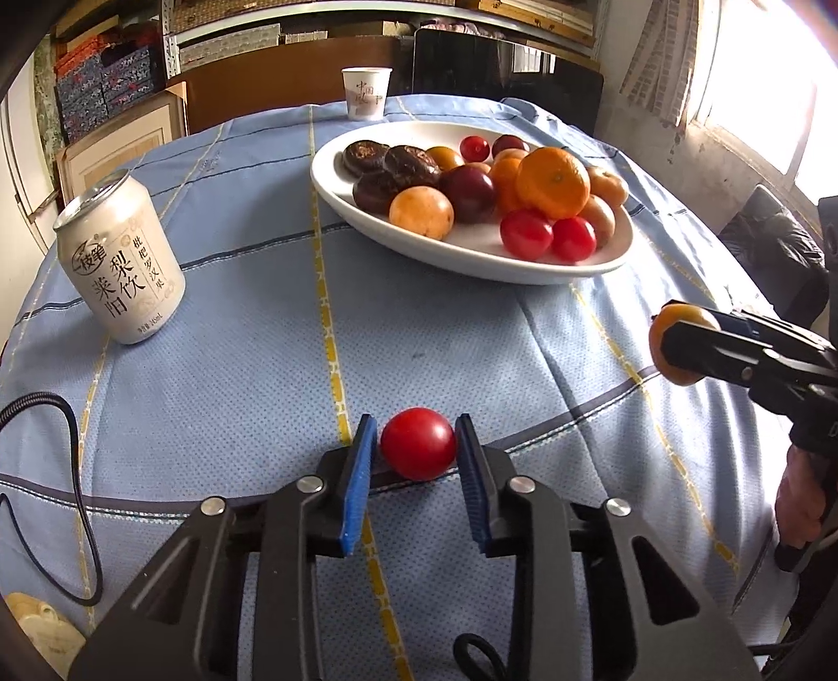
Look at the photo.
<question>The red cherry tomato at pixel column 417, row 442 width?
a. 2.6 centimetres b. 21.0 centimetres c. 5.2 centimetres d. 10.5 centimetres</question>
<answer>a</answer>
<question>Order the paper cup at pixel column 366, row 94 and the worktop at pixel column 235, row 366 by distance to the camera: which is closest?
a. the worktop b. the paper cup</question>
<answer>a</answer>
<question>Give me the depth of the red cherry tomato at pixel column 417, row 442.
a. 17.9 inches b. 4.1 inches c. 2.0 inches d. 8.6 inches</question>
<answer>b</answer>
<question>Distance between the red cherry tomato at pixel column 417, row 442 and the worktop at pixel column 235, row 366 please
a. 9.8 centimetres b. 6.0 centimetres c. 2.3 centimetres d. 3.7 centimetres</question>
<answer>a</answer>
